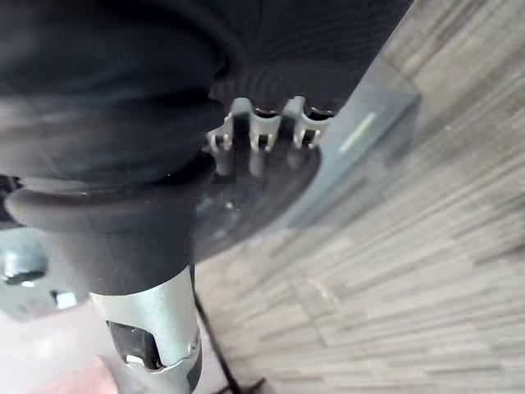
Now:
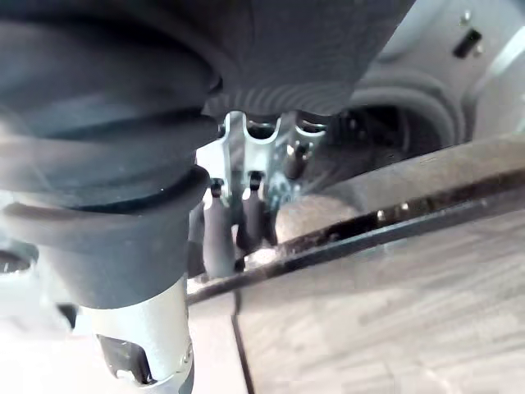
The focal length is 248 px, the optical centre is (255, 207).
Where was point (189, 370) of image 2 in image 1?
on the gripper
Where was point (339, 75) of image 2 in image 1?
on the gripper
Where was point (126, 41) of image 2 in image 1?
on the gripper
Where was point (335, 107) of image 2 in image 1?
on the gripper
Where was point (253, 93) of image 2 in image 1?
on the gripper
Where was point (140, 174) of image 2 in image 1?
on the gripper
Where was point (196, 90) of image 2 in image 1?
on the gripper
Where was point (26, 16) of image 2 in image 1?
on the gripper
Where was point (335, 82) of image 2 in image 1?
on the gripper
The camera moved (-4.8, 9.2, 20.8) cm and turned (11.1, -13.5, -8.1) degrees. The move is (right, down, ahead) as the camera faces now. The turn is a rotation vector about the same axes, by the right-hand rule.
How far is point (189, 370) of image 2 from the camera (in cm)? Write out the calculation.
In image 1: it moves with the camera, so can't triangulate
Depth by eye: about 7.8 cm
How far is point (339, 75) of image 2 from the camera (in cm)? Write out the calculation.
In image 1: it moves with the camera, so can't triangulate
Depth by eye: about 7.8 cm
